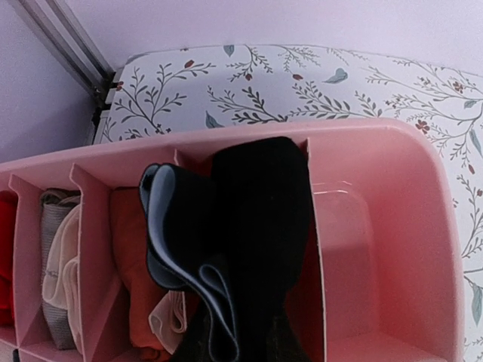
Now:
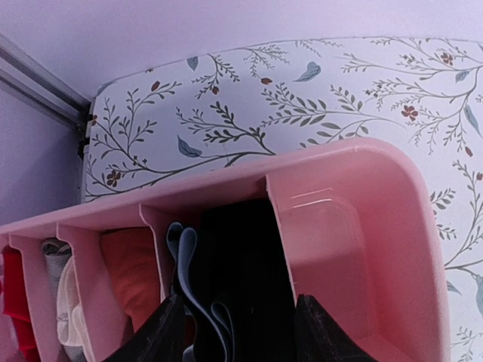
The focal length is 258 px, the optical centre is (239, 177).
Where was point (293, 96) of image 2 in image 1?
[321, 94]
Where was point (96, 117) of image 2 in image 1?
[123, 83]
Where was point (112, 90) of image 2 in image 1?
[142, 62]
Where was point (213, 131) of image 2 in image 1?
[243, 112]
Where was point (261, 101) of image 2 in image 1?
[291, 93]
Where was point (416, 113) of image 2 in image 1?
[428, 128]
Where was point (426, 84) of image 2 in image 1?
[438, 105]
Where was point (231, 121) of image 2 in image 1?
[261, 106]
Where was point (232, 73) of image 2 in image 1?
[266, 65]
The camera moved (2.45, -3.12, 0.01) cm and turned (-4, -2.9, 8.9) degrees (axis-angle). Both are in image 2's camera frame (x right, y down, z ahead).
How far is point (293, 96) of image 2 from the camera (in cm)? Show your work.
In image 1: (321, 94)
Lens distortion: too large to triangulate
Depth ≈ 19.7 cm
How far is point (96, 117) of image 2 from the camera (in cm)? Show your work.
In image 1: (123, 83)
Lens distortion: too large to triangulate
Depth ≈ 23.1 cm
